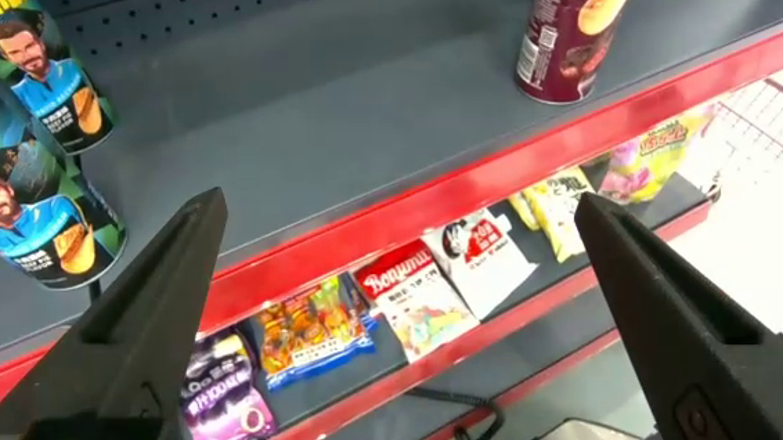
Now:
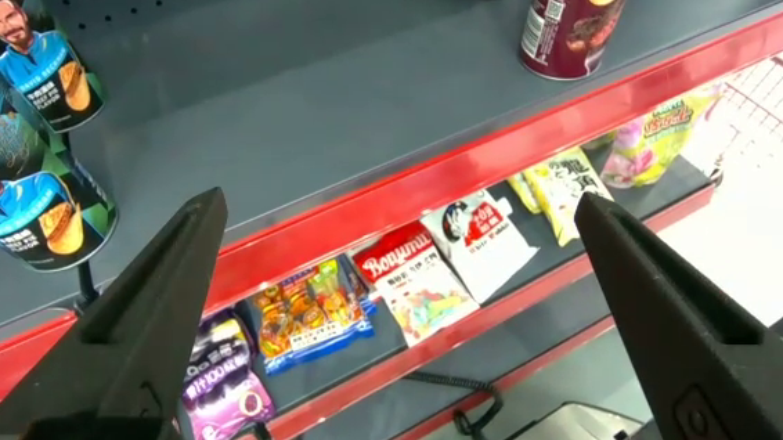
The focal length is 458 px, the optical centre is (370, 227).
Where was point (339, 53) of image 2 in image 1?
[341, 77]
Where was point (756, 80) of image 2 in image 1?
[748, 100]
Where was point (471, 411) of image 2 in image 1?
[472, 428]
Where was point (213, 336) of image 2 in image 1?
[216, 352]
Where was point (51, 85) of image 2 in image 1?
[65, 109]
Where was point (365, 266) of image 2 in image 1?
[366, 282]
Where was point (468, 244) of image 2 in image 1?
[468, 260]
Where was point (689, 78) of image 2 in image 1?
[684, 99]
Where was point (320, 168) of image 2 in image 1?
[323, 189]
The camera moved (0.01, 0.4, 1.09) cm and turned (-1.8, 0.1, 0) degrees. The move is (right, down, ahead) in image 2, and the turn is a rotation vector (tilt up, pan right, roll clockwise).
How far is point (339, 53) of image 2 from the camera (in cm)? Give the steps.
Match in image 1: (341, 77)
Lens distortion: small
Without the rotation = (341, 77) rotated by (1.8, -0.1, 0) degrees = (340, 61)
Shift in y = 61 − 53 = 8 px, too small to triangulate
Depth ≈ 40.5 cm
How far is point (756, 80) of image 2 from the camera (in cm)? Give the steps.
Match in image 1: (748, 100)
Lens distortion: small
Without the rotation = (748, 100) rotated by (1.8, -0.1, 0) degrees = (750, 85)
Shift in x = 750 − 756 = -6 px, too small to triangulate
Depth ≈ 74.8 cm
